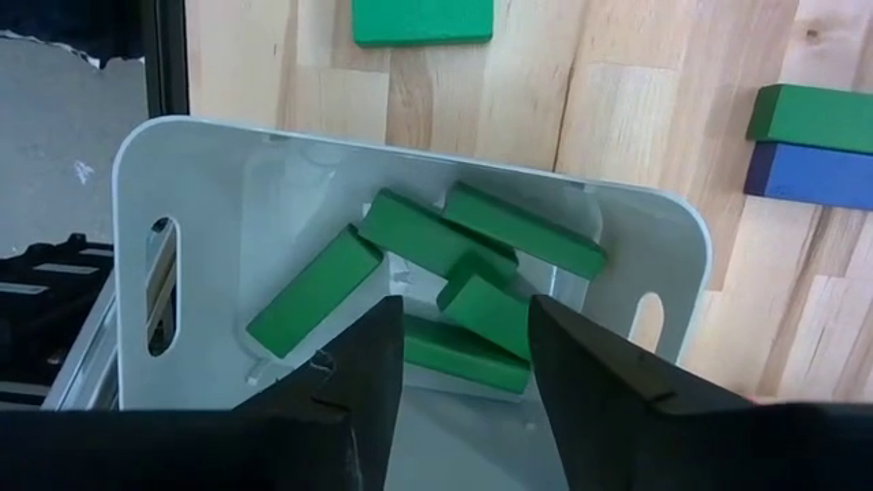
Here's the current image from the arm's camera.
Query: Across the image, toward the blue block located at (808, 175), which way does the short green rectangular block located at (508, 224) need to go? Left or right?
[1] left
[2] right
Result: 2
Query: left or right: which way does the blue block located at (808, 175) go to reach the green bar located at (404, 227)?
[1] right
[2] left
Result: 2
